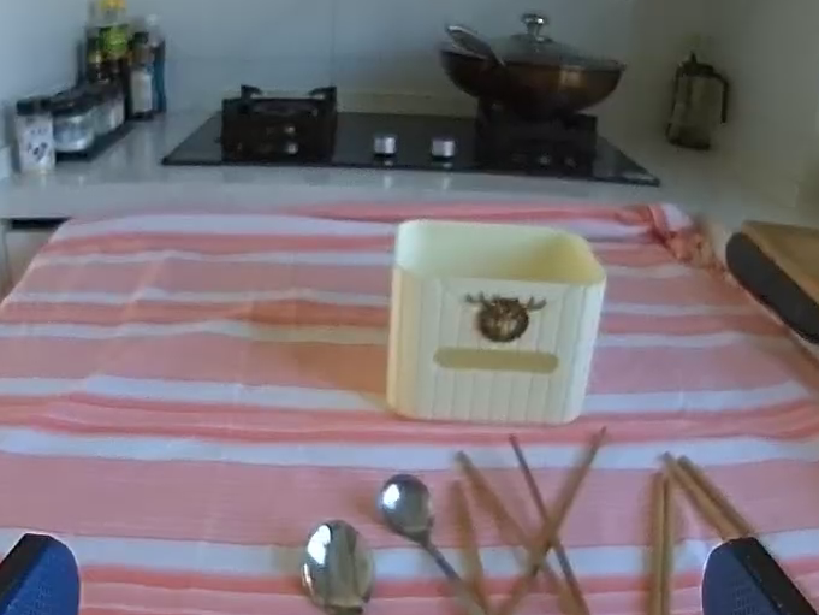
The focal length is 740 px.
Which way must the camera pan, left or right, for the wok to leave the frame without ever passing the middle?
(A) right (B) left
(B)
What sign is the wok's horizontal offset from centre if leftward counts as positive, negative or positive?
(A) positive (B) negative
(B)
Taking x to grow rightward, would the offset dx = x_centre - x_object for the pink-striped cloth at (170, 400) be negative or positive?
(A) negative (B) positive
(B)
